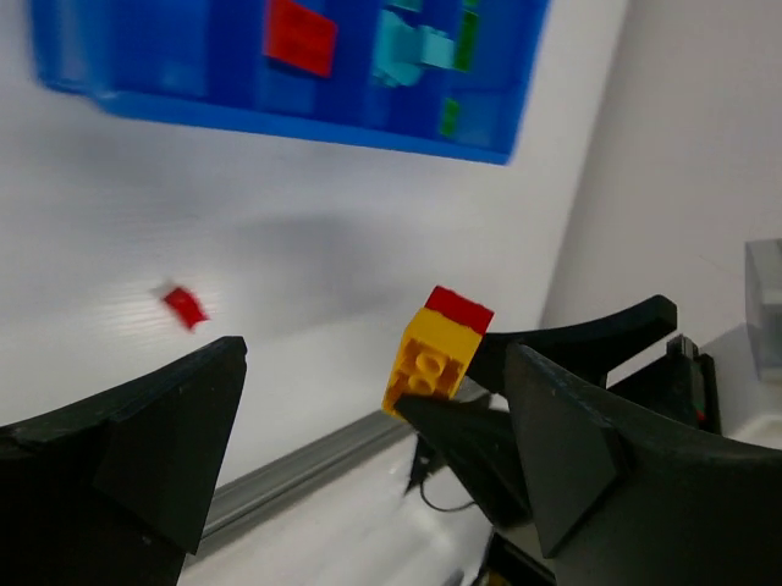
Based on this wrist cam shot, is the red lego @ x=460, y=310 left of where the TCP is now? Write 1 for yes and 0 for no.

0

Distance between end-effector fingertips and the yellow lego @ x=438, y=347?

Distance from the fingertips to the yellow lego @ x=438, y=347: 69 millimeters.

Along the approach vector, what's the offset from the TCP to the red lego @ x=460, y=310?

Looking down the gripper's axis, the fingertips are behind the red lego @ x=460, y=310 by 61 millimeters.

